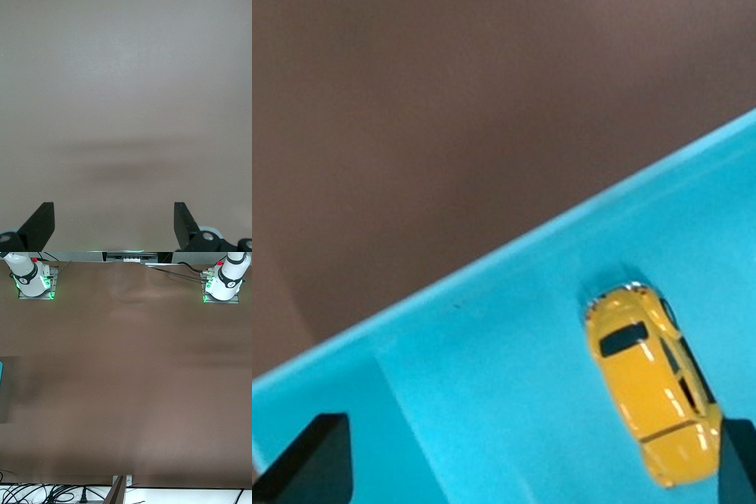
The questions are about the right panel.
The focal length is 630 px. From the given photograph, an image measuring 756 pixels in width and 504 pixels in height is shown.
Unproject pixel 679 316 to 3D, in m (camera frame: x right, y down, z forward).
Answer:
(0.093, 0.034, 0.328)

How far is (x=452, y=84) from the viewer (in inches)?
13.78

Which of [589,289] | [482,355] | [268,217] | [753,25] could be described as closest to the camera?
[753,25]

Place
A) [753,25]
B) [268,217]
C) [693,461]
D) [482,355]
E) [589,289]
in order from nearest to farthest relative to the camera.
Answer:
[753,25]
[693,461]
[589,289]
[482,355]
[268,217]

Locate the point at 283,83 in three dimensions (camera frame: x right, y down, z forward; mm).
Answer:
(-131, -102, 386)

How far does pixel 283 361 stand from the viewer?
0.417 metres

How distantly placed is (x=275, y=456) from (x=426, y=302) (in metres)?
0.107

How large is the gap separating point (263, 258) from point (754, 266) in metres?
0.293

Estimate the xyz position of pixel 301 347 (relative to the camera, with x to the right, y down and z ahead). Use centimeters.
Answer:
(-12.3, 5.8, 41.0)

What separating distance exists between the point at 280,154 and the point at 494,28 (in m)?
0.154

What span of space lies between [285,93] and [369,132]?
0.200ft

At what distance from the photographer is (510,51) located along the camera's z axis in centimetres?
33.6

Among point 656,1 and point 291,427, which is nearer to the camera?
point 656,1

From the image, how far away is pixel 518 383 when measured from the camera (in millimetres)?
365

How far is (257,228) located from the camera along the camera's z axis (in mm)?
408

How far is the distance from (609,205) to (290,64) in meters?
0.240

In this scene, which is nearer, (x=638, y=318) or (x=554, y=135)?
(x=638, y=318)

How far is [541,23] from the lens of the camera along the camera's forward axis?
327mm

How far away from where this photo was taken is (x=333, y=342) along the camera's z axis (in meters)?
0.288

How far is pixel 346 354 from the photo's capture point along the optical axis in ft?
1.086

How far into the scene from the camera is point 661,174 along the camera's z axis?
0.748 ft

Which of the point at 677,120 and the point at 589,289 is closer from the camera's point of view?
the point at 677,120

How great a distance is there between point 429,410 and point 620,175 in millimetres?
180
